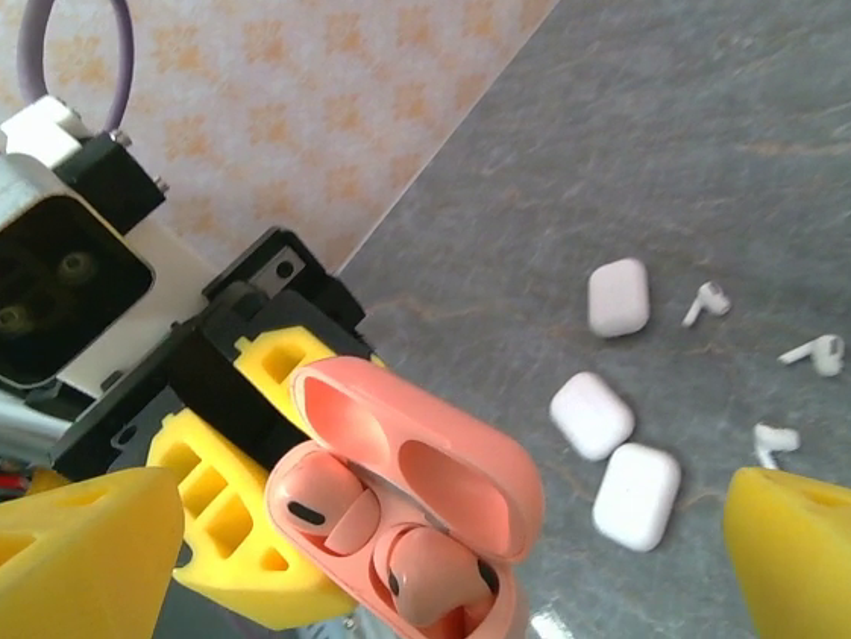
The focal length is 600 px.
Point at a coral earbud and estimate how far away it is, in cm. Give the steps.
Location: (433, 572)
Edges: (391, 594), (473, 555)
Apparent size = √((473 − 391)² + (594 − 555)²) = 91 px
Actual size ≈ 1.5 cm
Distance from the camera = focal length × actual size / apparent size = 600 × 1.5 / 91 = 9.9 cm
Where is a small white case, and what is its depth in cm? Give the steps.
Location: (587, 412)
Edges: (561, 388), (619, 446)
Apparent size = √((619 − 561)² + (446 − 388)²) = 82 px
Actual size ≈ 5.6 cm
Distance from the camera = focal length × actual size / apparent size = 600 × 5.6 / 82 = 41.0 cm
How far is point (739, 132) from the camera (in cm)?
46.2
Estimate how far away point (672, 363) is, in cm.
40.1
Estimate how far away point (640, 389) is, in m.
0.407
